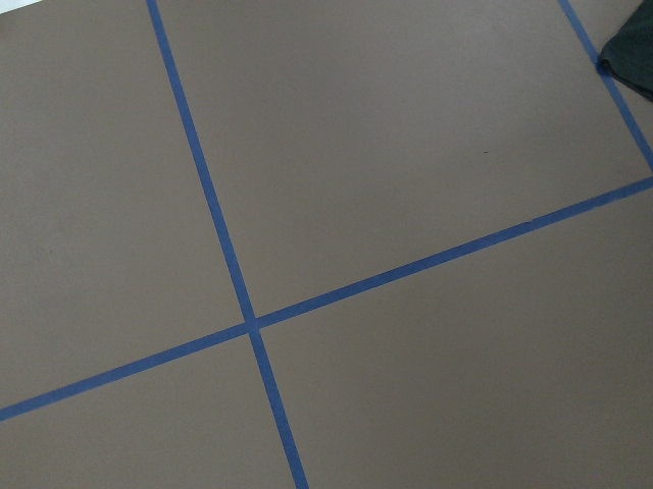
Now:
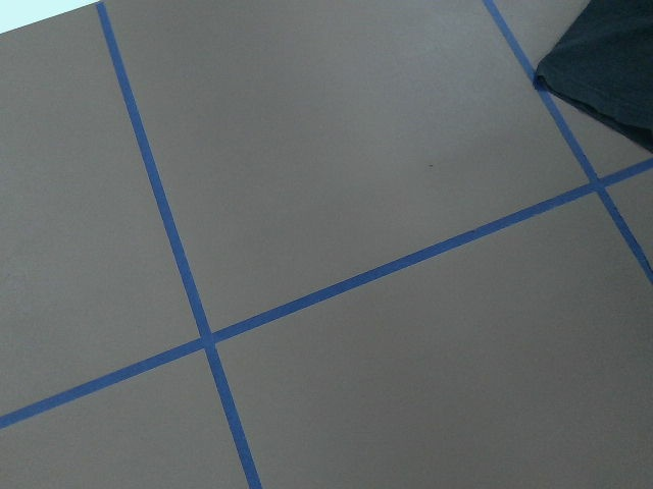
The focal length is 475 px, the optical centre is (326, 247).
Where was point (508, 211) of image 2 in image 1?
[566, 203]
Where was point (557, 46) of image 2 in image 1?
[623, 28]
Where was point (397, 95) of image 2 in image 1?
[452, 76]
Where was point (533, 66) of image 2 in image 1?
[596, 50]
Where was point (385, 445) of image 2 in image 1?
[431, 439]
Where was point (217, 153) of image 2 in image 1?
[263, 132]
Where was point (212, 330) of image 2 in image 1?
[257, 315]
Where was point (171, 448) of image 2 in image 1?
[214, 433]
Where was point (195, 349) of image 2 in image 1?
[239, 334]
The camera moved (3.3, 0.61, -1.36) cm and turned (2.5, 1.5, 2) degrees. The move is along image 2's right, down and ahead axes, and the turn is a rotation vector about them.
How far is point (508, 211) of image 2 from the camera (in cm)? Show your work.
Match in image 1: (566, 203)
Lens distortion: small
Corrected for the turn = (566, 203) rotated by (-2.5, -1.5, -2) degrees = (549, 216)
Parallax in x = 549 - 508 = 41 px
Pixels from centre = 549 - 326 = 223 px
Depth = (focal length · move right - pixels from centre · move ahead) / parallax = (475 · 3.3 - 223 · (-1.36)) / 41 = (1567.5 - (-303.28)) / 41 = 1870.78 / 41 = 45.6 cm
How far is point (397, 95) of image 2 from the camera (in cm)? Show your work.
Match in image 1: (452, 76)
Lens distortion: small
Corrected for the turn = (452, 76) rotated by (-2.5, -1.5, -2) degrees = (431, 96)
Parallax in x = 431 - 397 = 34 px
Pixels from centre = 431 - 326 = 105 px
Depth = (focal length · move right - pixels from centre · move ahead) / parallax = (475 · 3.3 - 105 · (-1.36)) / 34 = (1567.5 - (-142.8)) / 34 = 1710.3 / 34 = 50.3 cm
